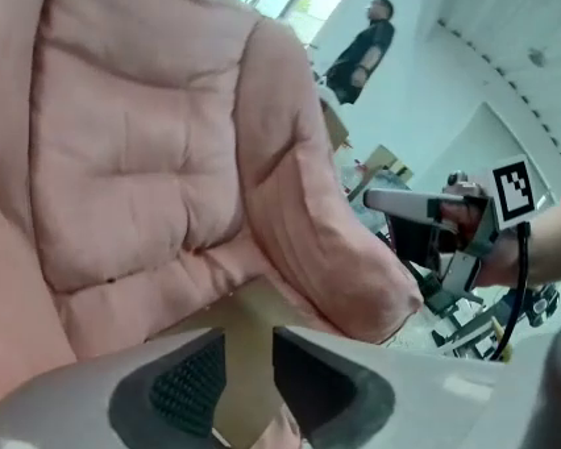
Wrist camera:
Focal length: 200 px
Is the point at x=239, y=59 or is the point at x=389, y=116 the farther one from the camera? Return JSON. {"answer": "point at x=389, y=116"}
What's the distance to the point at x=389, y=95 from the camera position in mm? Return JSON. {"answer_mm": 2342}
what is distance of the point at x=315, y=213 to the camera
[mm] Return JSON. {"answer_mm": 371}
What's the camera depth reading for the point at x=372, y=165 in mm? Return JSON. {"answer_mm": 2629}
In terms of distance from the camera, does the point at x=166, y=133 exceed the point at x=369, y=254? Return JSON. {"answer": false}
